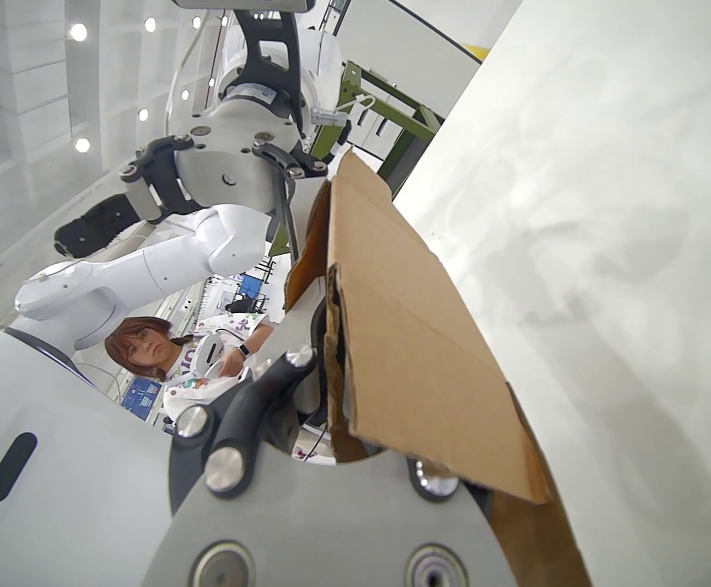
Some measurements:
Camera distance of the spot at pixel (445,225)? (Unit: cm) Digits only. 38.1
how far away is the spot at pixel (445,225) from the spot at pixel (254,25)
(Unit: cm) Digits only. 30.6
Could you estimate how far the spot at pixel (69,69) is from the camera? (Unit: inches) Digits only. 114.6
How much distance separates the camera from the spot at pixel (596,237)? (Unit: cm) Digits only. 19.9
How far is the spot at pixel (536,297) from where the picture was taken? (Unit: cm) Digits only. 23.3
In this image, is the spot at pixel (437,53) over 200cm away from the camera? No.
